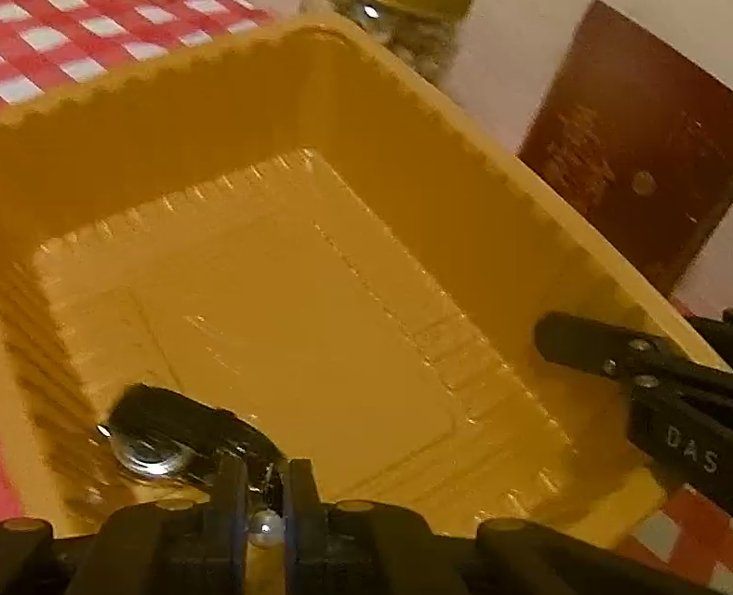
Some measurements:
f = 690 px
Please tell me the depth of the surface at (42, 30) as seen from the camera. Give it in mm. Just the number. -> 446
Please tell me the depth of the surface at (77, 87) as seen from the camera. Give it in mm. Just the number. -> 275
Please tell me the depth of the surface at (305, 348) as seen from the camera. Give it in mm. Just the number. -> 280
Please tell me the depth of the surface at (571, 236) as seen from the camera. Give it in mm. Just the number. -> 244
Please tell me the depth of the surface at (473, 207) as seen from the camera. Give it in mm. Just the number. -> 280
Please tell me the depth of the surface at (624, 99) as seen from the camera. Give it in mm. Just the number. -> 306
